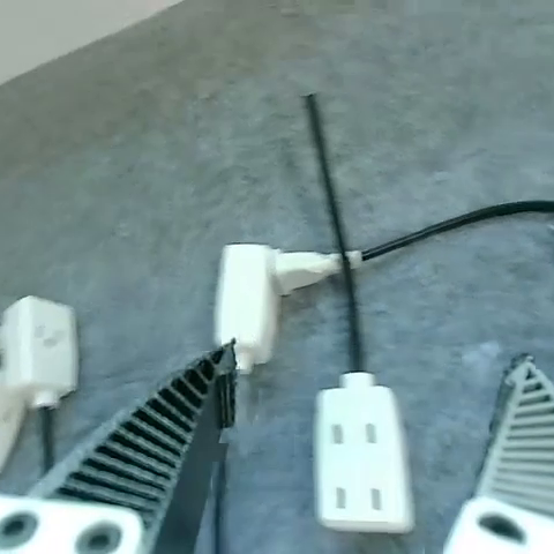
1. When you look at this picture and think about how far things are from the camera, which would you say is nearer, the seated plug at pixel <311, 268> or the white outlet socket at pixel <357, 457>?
the white outlet socket
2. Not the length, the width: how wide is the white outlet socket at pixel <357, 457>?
3.5 centimetres
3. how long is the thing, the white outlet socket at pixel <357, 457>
6.2 centimetres
